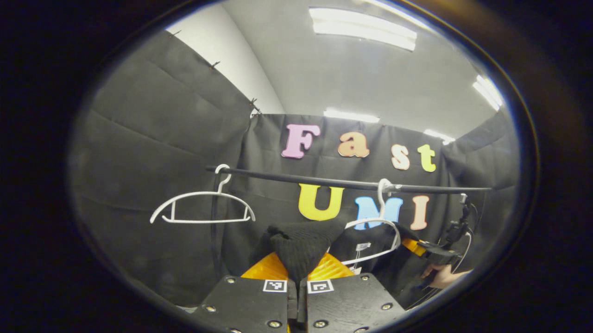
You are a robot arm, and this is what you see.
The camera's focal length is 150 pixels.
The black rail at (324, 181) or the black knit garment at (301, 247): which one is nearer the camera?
black knit garment
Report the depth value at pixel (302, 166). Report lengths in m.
1.159
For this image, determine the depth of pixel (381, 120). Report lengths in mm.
2518
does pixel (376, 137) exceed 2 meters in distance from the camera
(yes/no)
no
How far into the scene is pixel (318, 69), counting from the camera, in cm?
188.3
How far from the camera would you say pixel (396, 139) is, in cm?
109.5
